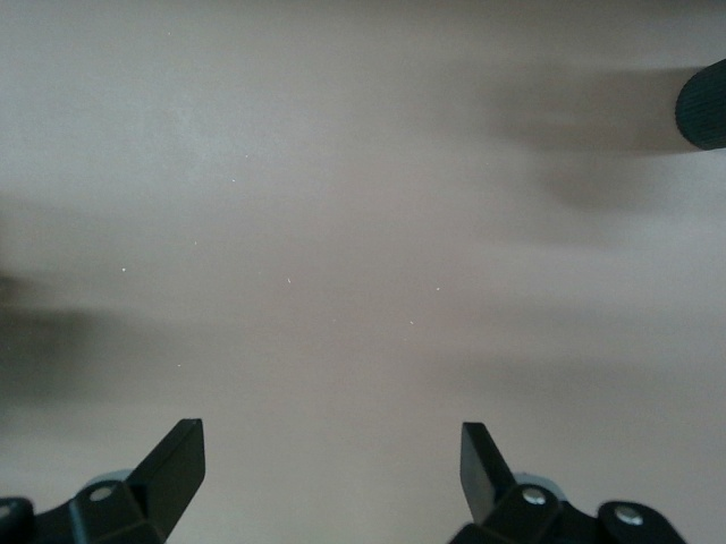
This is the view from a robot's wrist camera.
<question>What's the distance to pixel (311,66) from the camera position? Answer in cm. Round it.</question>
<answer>52 centimetres.</answer>
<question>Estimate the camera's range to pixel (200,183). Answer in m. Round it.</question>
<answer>0.55 metres.</answer>
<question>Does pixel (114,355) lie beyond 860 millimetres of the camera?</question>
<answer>No.</answer>
